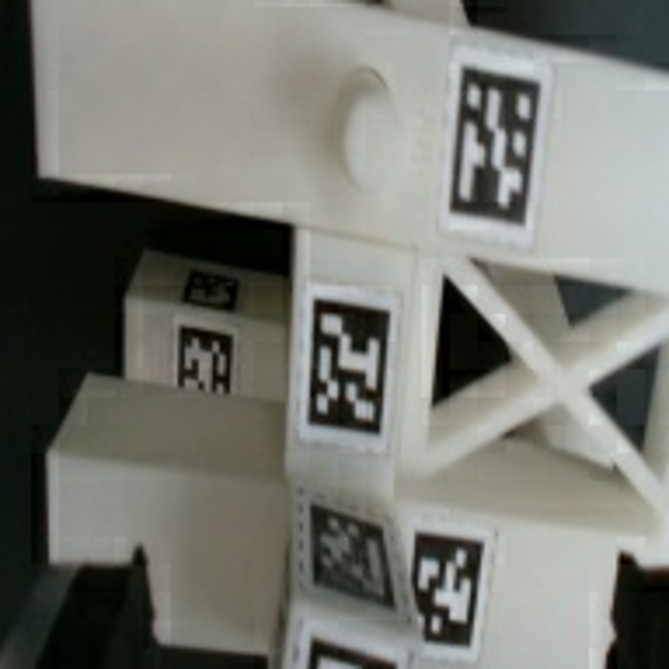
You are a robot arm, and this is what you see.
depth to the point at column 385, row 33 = 126mm
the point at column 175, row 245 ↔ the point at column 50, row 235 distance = 50mm
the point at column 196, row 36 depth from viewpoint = 123mm
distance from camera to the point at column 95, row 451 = 145mm
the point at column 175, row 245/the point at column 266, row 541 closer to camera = the point at column 266, row 541
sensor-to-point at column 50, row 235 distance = 229mm
